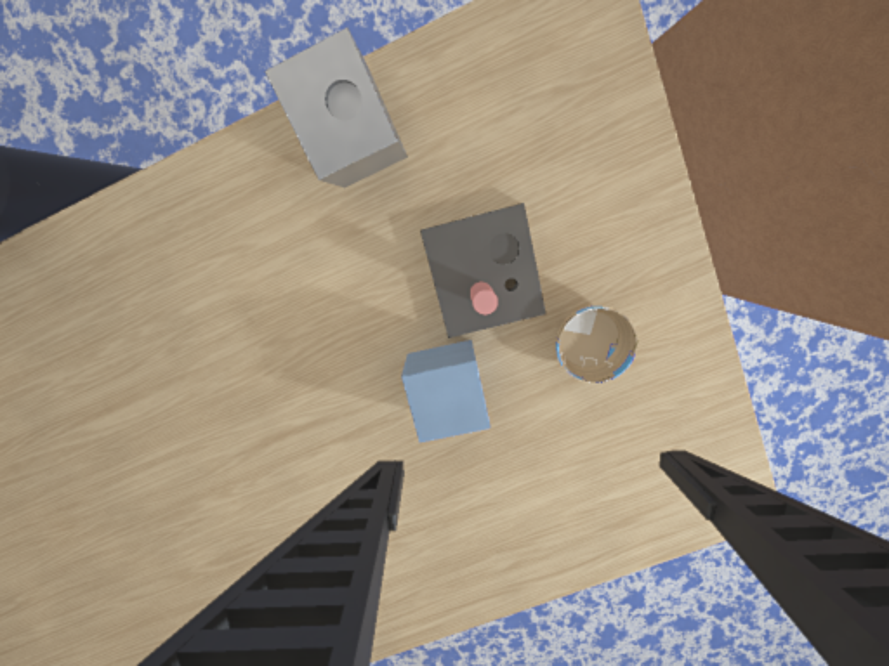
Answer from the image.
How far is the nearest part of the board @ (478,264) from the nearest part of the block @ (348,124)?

5.6 centimetres

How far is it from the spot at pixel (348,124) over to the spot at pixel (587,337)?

25.5 centimetres

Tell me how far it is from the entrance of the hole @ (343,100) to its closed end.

0.6 centimetres

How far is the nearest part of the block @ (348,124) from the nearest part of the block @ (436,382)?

15.0 centimetres

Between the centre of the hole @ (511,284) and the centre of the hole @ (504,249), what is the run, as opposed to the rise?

3.0 centimetres

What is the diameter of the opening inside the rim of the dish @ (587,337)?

6.4 centimetres

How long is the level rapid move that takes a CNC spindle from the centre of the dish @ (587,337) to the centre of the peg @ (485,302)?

10.6 centimetres

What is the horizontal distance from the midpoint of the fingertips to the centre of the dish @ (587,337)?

11.2 centimetres

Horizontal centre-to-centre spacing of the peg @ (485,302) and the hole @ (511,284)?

2.6 centimetres

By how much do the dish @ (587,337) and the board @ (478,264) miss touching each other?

1.5 centimetres

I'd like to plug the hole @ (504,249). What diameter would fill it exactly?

2.6 centimetres

